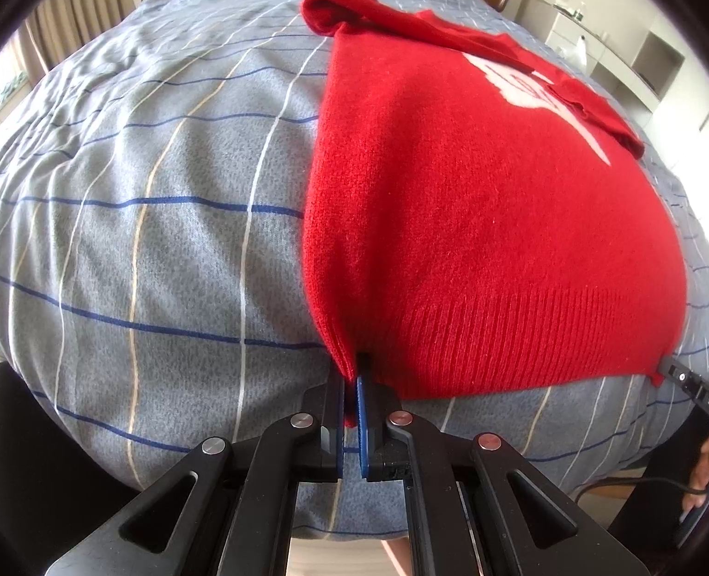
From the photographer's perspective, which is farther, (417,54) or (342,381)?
(417,54)

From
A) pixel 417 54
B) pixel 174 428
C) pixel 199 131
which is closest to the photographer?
pixel 174 428

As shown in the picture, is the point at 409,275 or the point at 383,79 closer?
the point at 409,275

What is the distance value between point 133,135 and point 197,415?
0.146 metres

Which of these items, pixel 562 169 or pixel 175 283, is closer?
pixel 175 283

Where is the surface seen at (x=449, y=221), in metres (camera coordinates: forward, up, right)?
(0.099, 0.024, 0.035)

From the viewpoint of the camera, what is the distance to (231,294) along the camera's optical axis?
9.1cm

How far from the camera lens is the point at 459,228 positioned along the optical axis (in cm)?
9.9

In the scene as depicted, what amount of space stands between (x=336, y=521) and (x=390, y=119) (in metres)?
0.171

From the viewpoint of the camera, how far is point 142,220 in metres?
0.090

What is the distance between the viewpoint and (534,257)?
0.326 ft

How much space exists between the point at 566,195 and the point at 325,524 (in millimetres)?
186

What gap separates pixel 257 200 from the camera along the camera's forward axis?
0.317 feet

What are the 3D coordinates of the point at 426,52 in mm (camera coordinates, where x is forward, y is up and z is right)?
(156, 178, 56)

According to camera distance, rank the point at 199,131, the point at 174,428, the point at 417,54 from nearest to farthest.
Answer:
the point at 174,428 → the point at 199,131 → the point at 417,54

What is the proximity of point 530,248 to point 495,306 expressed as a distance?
0.031 m

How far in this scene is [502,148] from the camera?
11.0 centimetres

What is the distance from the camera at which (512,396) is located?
9.9 cm

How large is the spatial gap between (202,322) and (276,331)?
27mm

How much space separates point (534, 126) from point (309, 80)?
0.132 metres

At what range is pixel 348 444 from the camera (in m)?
0.095

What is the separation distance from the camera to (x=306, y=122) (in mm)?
110

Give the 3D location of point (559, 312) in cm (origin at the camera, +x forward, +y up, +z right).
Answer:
(9.6, -1.0, 8.5)
